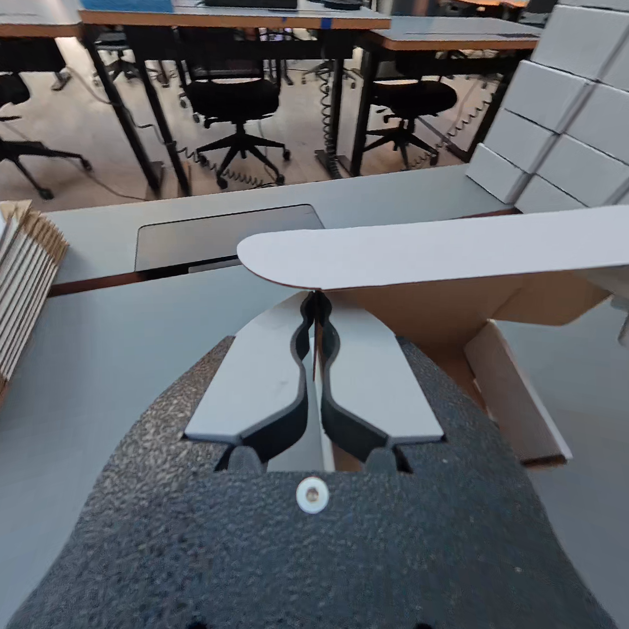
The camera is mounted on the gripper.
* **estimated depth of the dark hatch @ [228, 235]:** 371 millimetres.
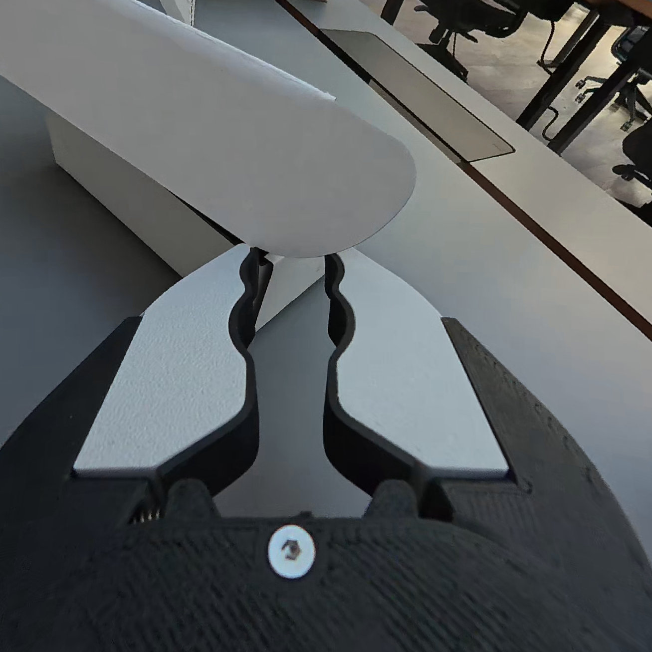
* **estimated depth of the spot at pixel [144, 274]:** 190 millimetres.
